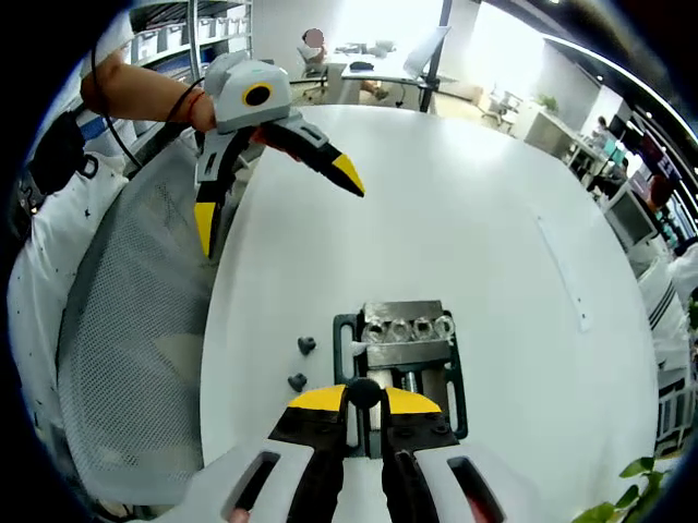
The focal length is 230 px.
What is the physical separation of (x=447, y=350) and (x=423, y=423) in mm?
142

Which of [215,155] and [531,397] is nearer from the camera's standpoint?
[215,155]

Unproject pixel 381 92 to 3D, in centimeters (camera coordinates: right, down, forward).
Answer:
(29.8, -256.6, 243.7)

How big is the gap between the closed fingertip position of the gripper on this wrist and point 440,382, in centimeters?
11.0

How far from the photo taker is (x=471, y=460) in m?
0.045

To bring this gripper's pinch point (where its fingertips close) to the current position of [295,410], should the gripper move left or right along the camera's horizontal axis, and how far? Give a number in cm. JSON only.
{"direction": "left", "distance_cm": 2.9}

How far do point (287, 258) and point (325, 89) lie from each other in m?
3.524

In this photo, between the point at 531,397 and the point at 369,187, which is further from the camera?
the point at 369,187

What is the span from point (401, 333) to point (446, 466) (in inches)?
6.01

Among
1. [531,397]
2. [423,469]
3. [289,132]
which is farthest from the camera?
[531,397]

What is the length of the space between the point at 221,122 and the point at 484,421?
0.407 m

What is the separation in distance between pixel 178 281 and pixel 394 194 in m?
0.352

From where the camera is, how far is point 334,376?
0.219m

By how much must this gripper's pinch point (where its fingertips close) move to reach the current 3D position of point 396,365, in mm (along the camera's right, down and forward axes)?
(28, 16, 67)

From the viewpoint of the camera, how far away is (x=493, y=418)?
203 millimetres

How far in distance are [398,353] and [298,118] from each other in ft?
0.822

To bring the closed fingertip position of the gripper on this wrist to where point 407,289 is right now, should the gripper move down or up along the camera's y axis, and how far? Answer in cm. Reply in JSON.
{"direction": "up", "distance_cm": 4.7}

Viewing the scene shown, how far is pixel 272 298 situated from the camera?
0.842ft

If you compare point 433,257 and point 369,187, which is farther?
point 369,187

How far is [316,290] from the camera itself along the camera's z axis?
0.876 ft

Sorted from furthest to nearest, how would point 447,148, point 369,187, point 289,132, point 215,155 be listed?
1. point 447,148
2. point 369,187
3. point 289,132
4. point 215,155

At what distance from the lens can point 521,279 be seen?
11.99 inches

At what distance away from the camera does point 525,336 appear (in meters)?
0.258

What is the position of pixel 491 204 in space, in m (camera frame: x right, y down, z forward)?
(0.259, -0.144, 0.387)

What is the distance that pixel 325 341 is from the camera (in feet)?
0.783

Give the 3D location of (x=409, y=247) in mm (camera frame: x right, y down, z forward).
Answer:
(68, -40, 310)

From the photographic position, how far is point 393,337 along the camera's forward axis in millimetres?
195
